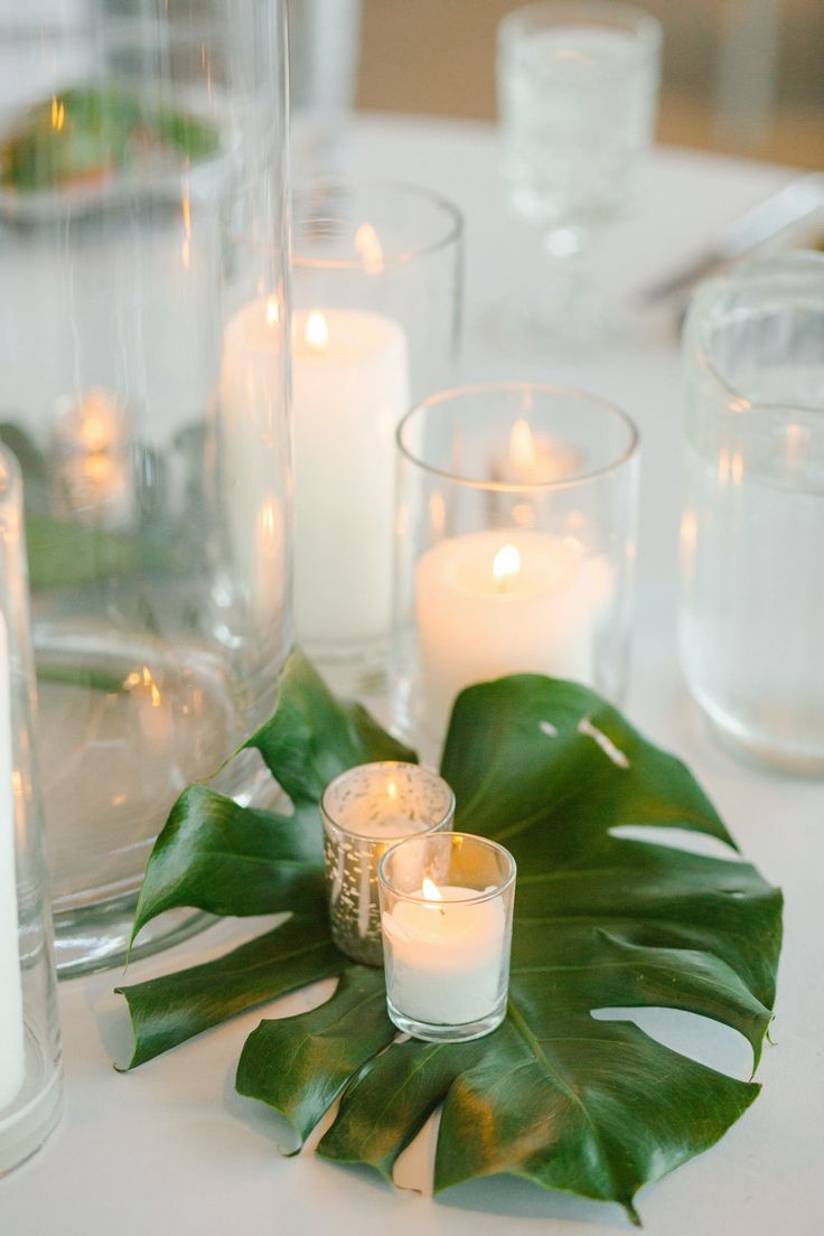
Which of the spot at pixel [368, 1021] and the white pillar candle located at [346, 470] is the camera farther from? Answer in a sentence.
Between the white pillar candle located at [346, 470] and the spot at pixel [368, 1021], the one that lies farther from the camera is the white pillar candle located at [346, 470].

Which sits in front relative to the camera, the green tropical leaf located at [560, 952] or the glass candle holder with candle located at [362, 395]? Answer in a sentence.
Comparing the green tropical leaf located at [560, 952] and the glass candle holder with candle located at [362, 395], the smaller distance from the camera belongs to the green tropical leaf.

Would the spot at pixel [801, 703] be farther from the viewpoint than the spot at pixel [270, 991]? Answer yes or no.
Yes

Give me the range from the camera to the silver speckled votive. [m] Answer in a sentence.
In this image, the depth of the silver speckled votive is roughly 0.839 meters.

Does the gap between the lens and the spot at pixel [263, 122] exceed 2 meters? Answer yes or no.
No

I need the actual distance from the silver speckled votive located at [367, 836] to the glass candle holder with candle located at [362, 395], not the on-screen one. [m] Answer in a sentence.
In the real scene, the silver speckled votive located at [367, 836] and the glass candle holder with candle located at [362, 395] are separated by 0.249 meters, point to point.

